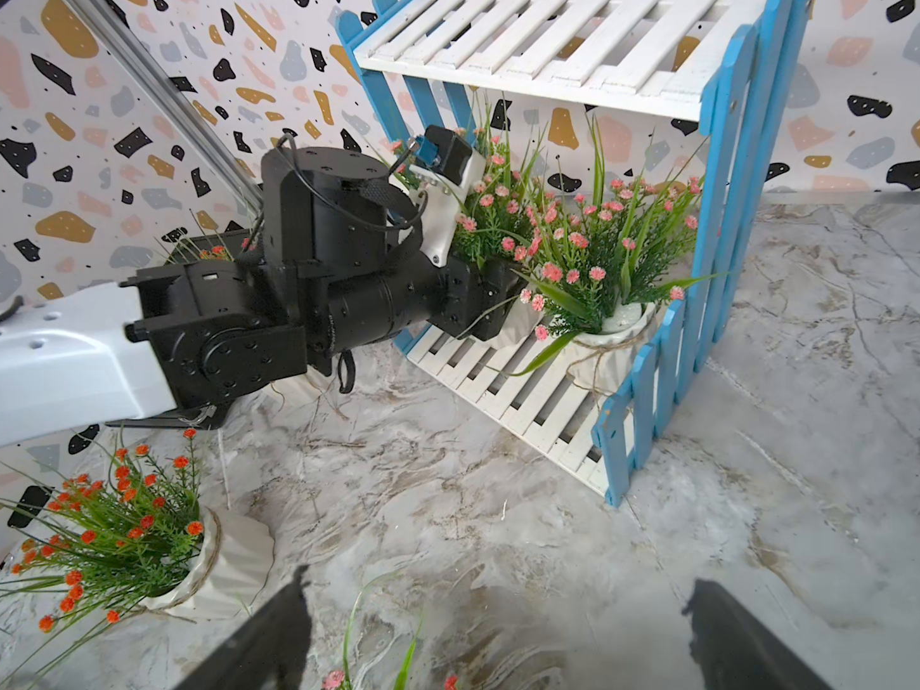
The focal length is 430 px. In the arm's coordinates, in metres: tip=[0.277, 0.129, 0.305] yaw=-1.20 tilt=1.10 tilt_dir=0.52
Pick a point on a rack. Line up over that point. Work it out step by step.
Rack: at (525, 28)
Where the gripper would land: (609, 665)
Offset right in the image ≈ 0.013 m, after correcting for the viewing angle (in raw pixels, the point is left of the landing spot)
Offset up in the image ≈ 0.298 m
Image right, in the arm's axes = (cos(yaw), sin(yaw)) = (cos(-1.20), sin(-1.20)) = (0.362, -0.932)
Image up, in the arm's axes = (-sin(yaw), cos(yaw)) = (0.932, 0.362)
Move = offset right × image right + offset up × image up = 0.013 × (0.362, -0.932) + 0.298 × (0.932, 0.362) = (0.282, 0.096) m
New position = tip + move = (0.277, 0.129) + (0.282, 0.096) = (0.559, 0.225) m
Length of the move = √(0.282² + 0.096²) = 0.298 m
Lined up already (within 0.02 m)? 0.298 ≥ 0.02, so no
